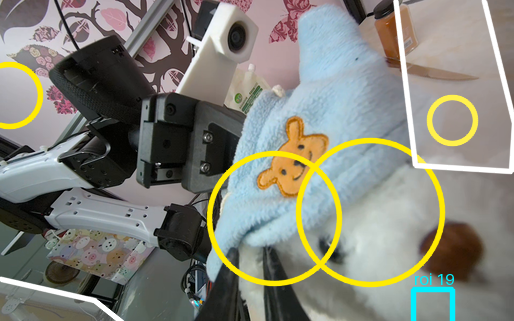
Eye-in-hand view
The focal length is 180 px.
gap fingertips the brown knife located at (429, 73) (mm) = 422
